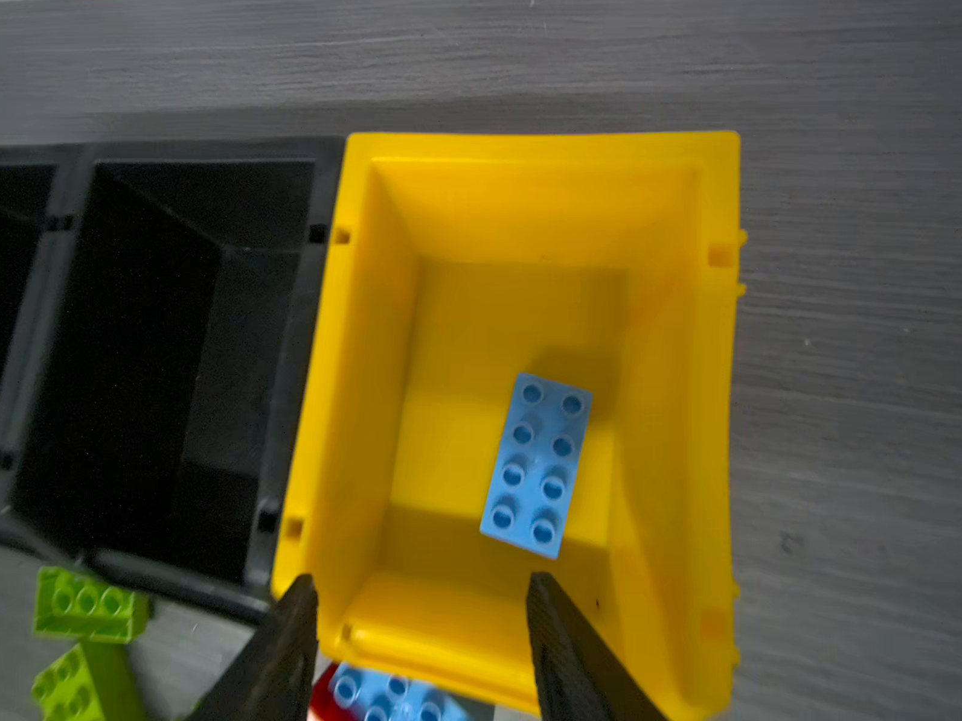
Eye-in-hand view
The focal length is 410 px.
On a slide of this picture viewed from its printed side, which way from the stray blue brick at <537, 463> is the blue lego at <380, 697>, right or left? left
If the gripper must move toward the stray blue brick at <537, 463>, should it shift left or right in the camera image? right
